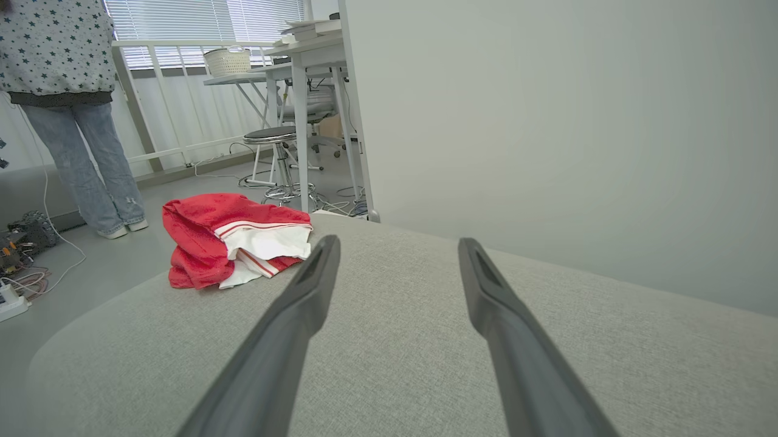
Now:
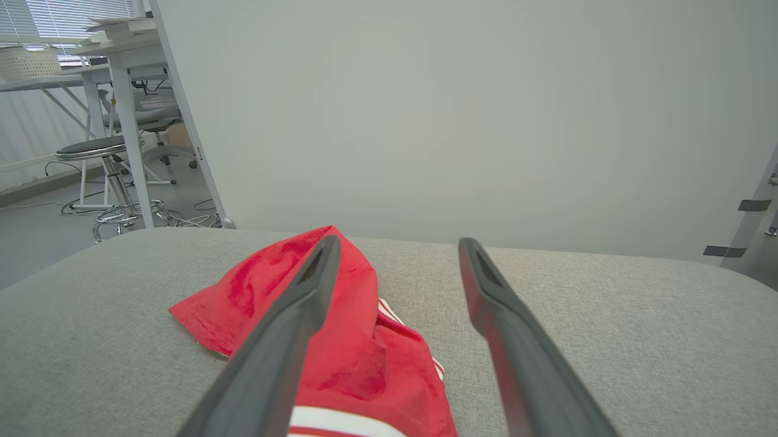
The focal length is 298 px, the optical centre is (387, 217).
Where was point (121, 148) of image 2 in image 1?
[292, 137]
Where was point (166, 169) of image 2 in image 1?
[316, 156]
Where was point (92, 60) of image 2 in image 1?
[275, 60]
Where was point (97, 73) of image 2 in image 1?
[278, 71]
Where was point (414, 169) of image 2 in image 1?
[606, 184]
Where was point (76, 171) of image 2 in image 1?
[251, 152]
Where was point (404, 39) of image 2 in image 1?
[627, 24]
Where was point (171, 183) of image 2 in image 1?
[319, 169]
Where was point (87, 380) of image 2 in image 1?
hidden
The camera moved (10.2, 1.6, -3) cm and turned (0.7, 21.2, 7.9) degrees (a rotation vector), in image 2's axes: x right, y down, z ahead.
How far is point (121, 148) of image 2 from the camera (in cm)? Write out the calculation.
Match in image 1: (292, 137)
Lens distortion: too large to triangulate
Estimated depth ≈ 120.8 cm
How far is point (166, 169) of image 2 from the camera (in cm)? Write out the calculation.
Match in image 1: (316, 156)
Lens distortion: small
With the camera's turn undone = (316, 156) rotated by (-0.7, -21.2, -7.9) degrees = (172, 170)
Disparity in x = 172 − 166 = 6 px, too small to triangulate
Estimated depth ≈ 261.5 cm
